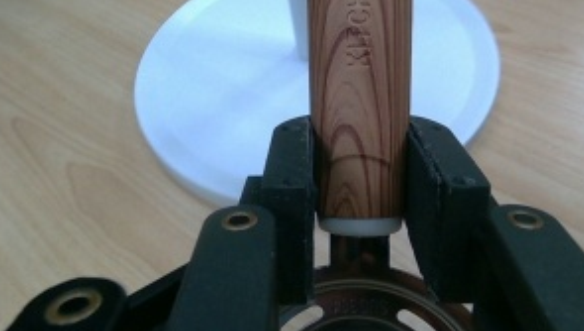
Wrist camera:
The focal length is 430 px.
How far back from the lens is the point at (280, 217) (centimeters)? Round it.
About 8 cm.
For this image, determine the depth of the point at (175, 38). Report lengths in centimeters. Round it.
About 27 cm.
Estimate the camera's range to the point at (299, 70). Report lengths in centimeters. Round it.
About 24 cm.
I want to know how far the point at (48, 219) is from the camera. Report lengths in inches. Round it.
About 9 in.
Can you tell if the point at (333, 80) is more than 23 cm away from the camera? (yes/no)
No.
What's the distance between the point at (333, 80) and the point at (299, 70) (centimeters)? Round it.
About 15 cm.
